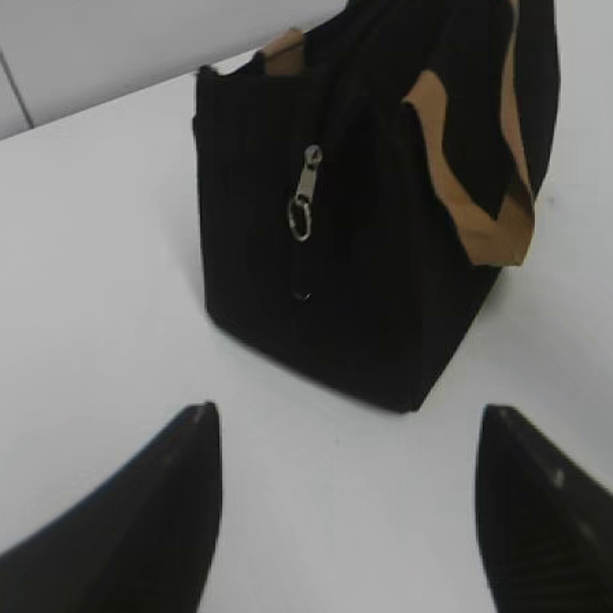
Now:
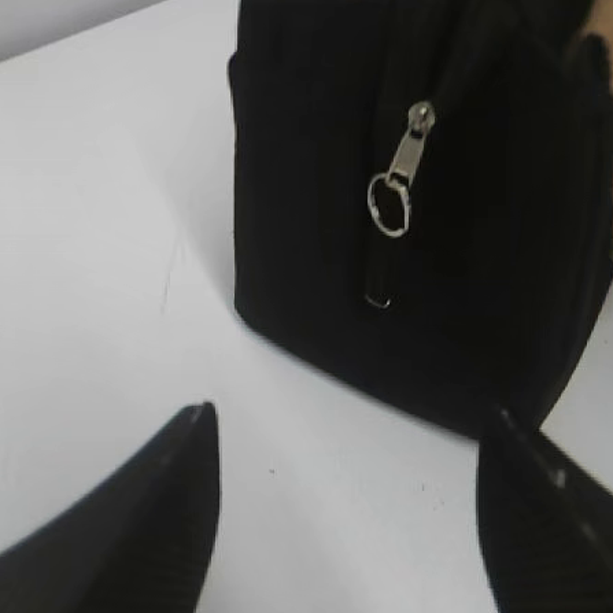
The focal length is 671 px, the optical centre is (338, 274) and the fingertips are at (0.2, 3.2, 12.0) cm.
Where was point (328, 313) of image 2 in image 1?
[268, 306]
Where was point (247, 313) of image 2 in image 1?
[214, 312]
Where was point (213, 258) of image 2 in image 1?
[192, 275]
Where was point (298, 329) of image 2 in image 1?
[249, 322]
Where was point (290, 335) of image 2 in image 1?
[244, 328]
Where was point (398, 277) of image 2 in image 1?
[313, 274]
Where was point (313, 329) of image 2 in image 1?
[259, 321]
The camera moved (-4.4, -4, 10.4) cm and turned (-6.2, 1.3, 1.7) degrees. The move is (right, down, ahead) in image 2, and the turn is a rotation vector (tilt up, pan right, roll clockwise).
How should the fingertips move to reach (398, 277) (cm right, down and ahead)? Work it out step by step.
Match in image 1: (313, 274)
Lens distortion: small
With the camera's turn undone = (313, 274) rotated by (6.2, -1.3, -1.7) degrees = (296, 202)
Disparity in x = 296 − 398 = -102 px
Pixels from centre = 296 − 338 = -42 px
Depth = (focal length × move right − pixels from centre × move ahead) ÷ disparity = (671 × (-4.4) − (-42) × 10.4) ÷ (-102) = (-2952.4 − (-436.8)) ÷ (-102) = -2515.6 ÷ (-102) = 24.7 cm
Right of the camera = (x − centre x) × depth ÷ focal length = (398 − 338) × 24.7 ÷ 671 = 2.2 cm
Down from the camera = (y − centre y) × depth ÷ focal length = (277 − 274) × 24.7 ÷ 671 = 0.1 cm
Offset = (right, down, depth) − fingertips = (2.2, 0.1, 24.7) − (0.2, 3.2, 12.0) = (2.0, -3.1, 12.7) cm
Would closing now pinch that exact spot? no
